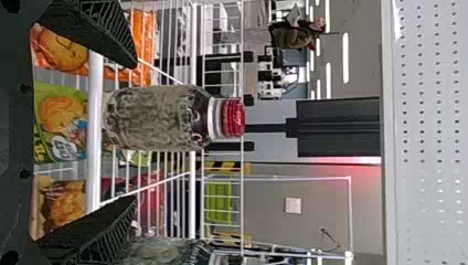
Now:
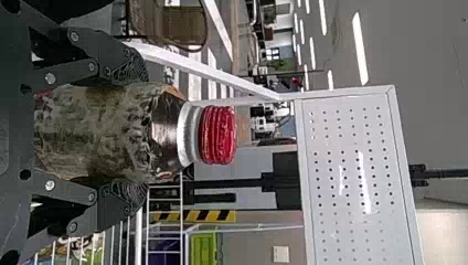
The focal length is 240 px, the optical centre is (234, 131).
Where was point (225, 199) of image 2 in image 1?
[243, 147]
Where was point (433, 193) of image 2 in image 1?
hidden
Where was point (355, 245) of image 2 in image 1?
[442, 145]
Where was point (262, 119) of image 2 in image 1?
[269, 84]
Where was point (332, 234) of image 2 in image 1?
[416, 133]
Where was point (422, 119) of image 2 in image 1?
hidden
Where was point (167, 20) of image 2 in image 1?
out of view
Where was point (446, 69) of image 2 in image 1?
out of view
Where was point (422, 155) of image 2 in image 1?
hidden
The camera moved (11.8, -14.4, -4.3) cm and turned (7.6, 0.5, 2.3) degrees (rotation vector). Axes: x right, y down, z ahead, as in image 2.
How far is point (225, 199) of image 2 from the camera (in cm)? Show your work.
Match in image 1: (243, 147)
Lens distortion: small
Without the rotation = (243, 147) rotated by (-7.6, -0.5, -2.3) degrees = (242, 179)
Disparity in y = 179 - 199 = -20 px
Pixels from centre = 179 - 131 = 48 px
Depth = (focal length * move down - pixels from centre * move ahead) / disparity = (240 * (-14.4) - 48 * (-4.3)) / (-20) = (-3456 - (-206.4)) / (-20) = -3249.6 / (-20) = 162.5 cm
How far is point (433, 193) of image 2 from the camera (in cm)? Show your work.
Match in image 1: hidden, so can't triangulate
Depth by eye ~ 231.2 cm
